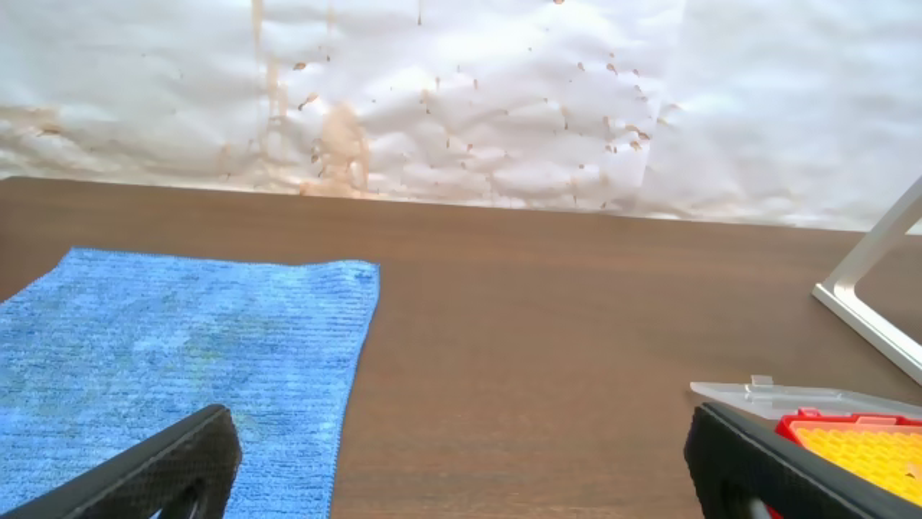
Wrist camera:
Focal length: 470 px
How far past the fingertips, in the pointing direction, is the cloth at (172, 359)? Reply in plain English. I'd say 18.5 cm.
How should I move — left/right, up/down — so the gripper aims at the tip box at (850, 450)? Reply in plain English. That's 20.2 cm to the right and 12.3 cm down.
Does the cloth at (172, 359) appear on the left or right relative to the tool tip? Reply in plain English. left
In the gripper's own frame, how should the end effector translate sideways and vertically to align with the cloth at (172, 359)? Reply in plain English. To line the gripper up with the cloth at (172, 359) in its own frame, it should move 21.5 cm to the left and 14.0 cm down.
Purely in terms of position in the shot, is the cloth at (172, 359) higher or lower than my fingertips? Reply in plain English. In the shot, the cloth at (172, 359) appears higher than the fingertips.
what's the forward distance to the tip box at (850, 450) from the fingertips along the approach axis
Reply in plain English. The tip box at (850, 450): 11.6 cm.
